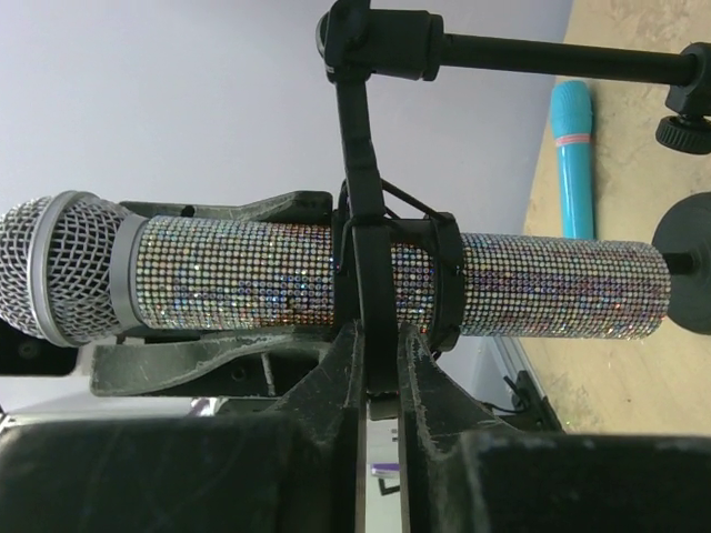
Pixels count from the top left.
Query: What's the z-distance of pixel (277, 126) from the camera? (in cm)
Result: 69.8 cm
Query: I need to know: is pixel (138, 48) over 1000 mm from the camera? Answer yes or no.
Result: no
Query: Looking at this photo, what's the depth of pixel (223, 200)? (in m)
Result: 0.756 m
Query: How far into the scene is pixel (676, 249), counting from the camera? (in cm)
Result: 36.9 cm
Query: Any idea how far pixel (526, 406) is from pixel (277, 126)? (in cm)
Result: 54.2 cm
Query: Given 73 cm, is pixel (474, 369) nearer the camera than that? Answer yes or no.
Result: no
